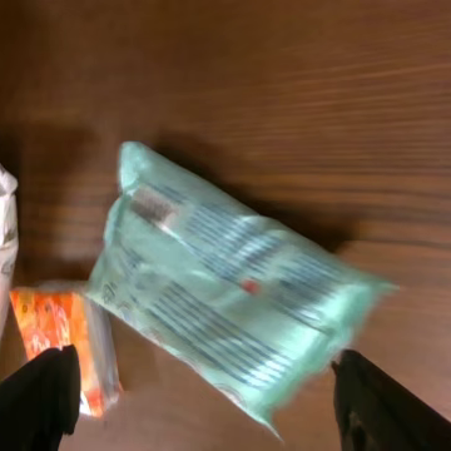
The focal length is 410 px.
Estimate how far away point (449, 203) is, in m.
0.155
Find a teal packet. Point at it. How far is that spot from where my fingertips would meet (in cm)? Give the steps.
Where the fingertips would meet: pixel (194, 373), depth ≈ 9.5 cm
Teal packet: pixel (219, 283), depth ≈ 16.5 cm
Forward = object depth - fingertip depth = 16.5 - 9.5 = 7.0 cm
Right of the fingertips ≈ 1.0 cm
Down from the fingertips ≈ -1.1 cm
Straight-line distance = sqrt(forward^2 + right^2 + down^2) = sqrt(7.0^2 + 1.0^2 + (-1.1)^2) = 7.2 cm
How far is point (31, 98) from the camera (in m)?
0.223
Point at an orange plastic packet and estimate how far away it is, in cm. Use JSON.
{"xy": [62, 320], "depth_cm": 21.8}
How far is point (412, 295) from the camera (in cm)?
16.7
